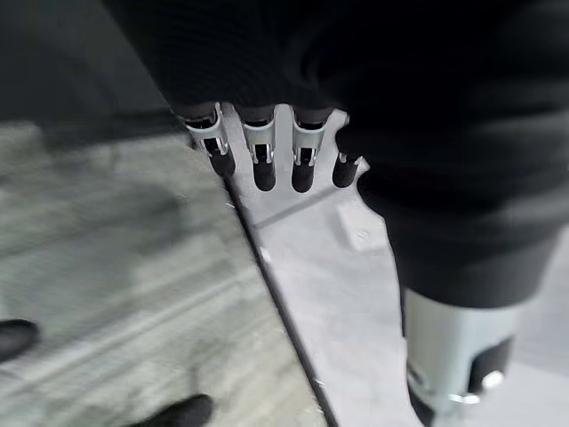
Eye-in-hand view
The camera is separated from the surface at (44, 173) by 20.1 inches.
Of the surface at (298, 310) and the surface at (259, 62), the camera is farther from the surface at (298, 310).
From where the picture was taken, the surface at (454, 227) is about 2.4 inches away.
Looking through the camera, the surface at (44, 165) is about 20.2 inches away.
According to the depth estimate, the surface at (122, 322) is 21.1 inches from the camera.
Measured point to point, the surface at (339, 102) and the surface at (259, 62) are 0.9 inches apart.
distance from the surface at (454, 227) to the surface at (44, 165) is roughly 26.4 inches
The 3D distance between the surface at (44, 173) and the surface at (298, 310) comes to 22.9 inches.
